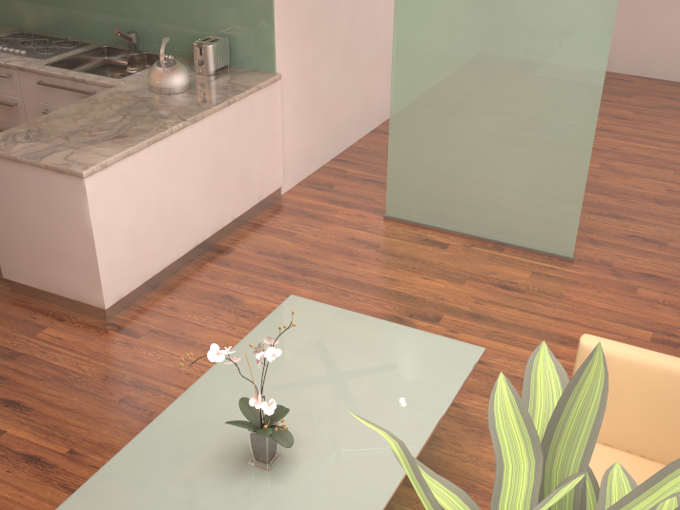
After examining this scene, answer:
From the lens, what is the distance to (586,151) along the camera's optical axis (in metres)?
5.00

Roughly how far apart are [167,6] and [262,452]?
4.00 metres

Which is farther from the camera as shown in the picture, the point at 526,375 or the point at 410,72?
the point at 410,72

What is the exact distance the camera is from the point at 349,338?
11.6 feet

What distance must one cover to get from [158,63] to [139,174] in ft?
3.28

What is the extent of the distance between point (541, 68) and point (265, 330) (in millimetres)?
2440

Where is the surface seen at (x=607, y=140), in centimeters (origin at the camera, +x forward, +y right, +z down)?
(728, 232, -98)

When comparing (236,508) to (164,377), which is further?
(164,377)

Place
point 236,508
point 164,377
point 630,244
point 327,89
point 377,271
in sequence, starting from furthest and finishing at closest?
point 327,89
point 630,244
point 377,271
point 164,377
point 236,508

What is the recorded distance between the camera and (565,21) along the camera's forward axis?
4.76m

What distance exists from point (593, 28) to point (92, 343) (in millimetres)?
3219

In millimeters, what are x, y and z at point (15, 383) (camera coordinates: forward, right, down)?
(4167, -1597, 637)

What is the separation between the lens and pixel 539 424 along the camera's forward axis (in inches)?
39.8

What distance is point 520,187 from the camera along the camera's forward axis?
5293mm

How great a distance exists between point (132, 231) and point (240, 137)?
113cm

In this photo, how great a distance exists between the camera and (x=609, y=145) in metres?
7.18

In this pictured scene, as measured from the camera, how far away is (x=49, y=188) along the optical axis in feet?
14.4

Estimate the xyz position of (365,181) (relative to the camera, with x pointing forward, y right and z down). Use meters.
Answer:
(6.42, 0.20, -0.55)

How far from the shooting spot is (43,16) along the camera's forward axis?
6458 millimetres

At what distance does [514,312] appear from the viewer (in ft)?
15.7

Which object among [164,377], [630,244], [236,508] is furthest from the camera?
[630,244]

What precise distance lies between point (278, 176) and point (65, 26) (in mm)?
1986
